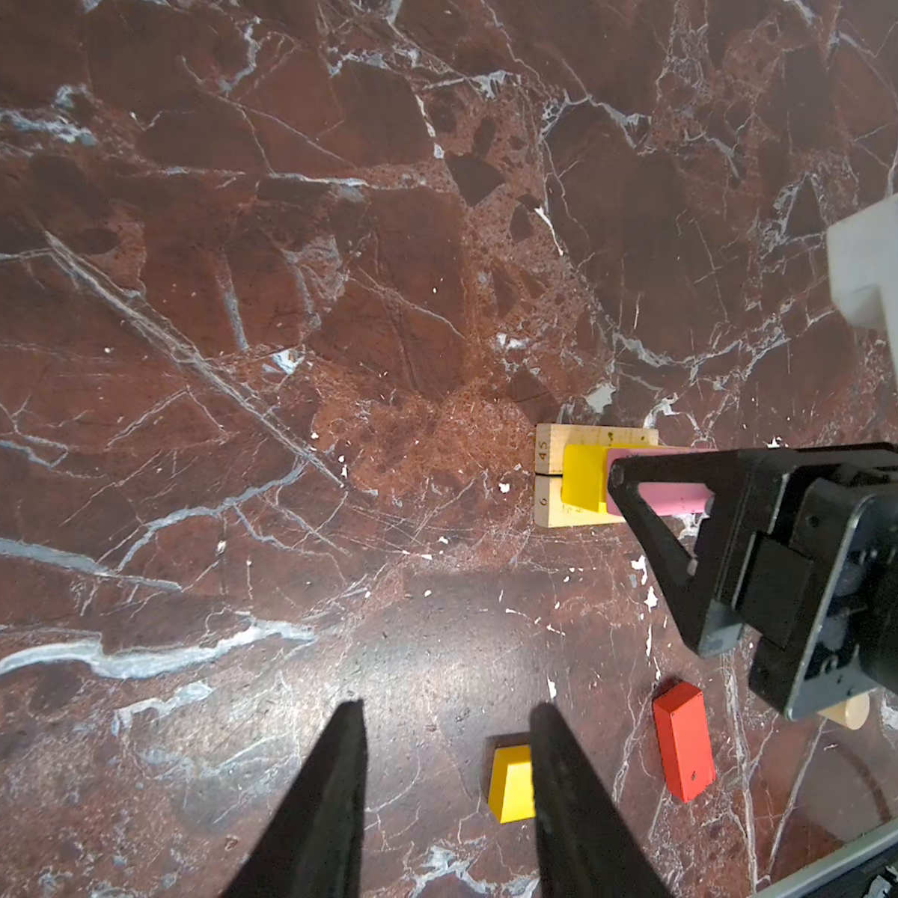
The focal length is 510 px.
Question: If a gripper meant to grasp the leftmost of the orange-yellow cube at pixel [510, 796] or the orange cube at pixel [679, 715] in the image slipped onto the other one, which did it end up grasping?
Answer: The orange cube

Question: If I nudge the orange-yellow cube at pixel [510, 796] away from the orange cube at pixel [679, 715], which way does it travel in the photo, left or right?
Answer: Left

